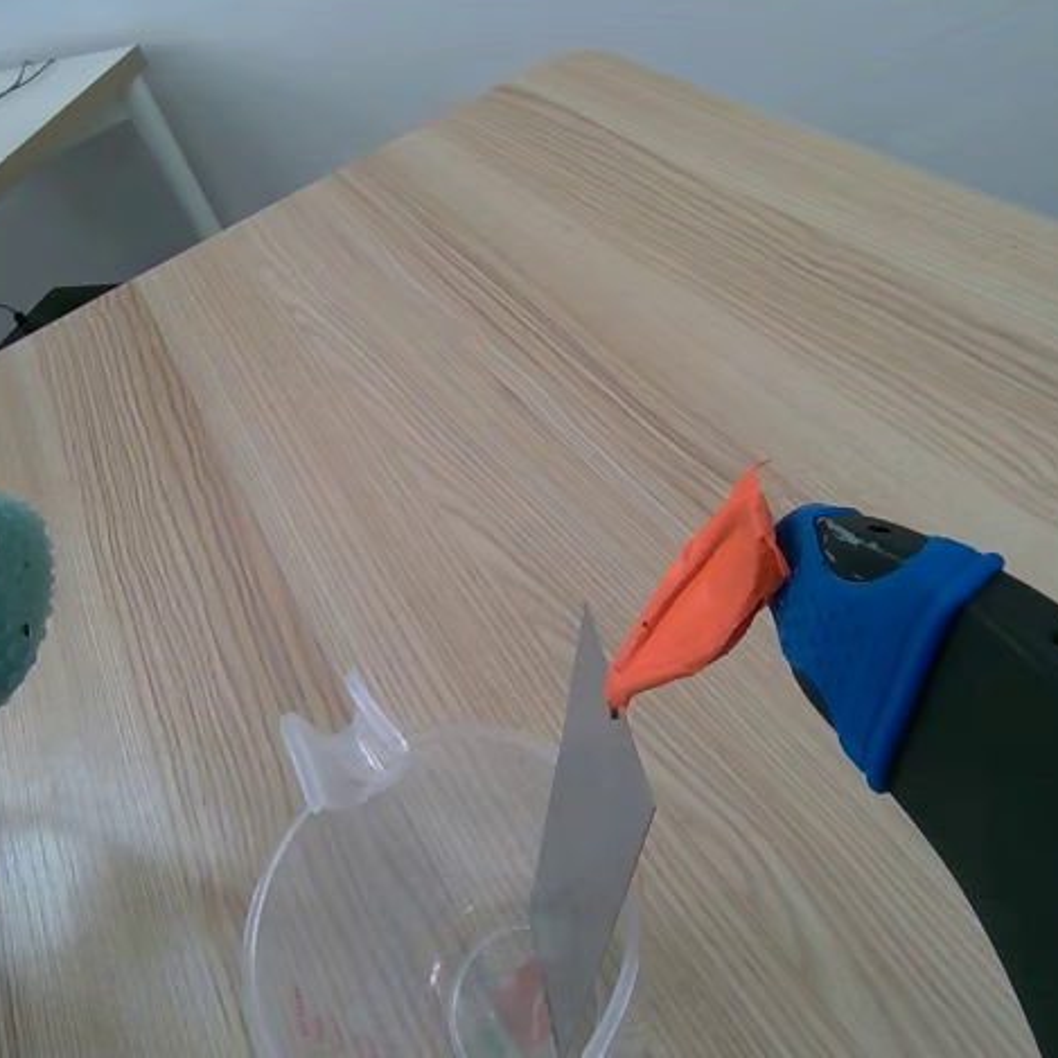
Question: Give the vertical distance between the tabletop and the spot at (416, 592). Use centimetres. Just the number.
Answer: 0.0

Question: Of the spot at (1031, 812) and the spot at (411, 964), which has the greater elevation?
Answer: spot at (1031, 812)

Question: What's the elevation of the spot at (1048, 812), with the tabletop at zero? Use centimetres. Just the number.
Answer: 20.7

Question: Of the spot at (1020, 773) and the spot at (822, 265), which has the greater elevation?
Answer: spot at (1020, 773)

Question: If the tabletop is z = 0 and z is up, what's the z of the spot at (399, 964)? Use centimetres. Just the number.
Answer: 3.3

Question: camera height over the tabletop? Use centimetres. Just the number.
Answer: 28.9

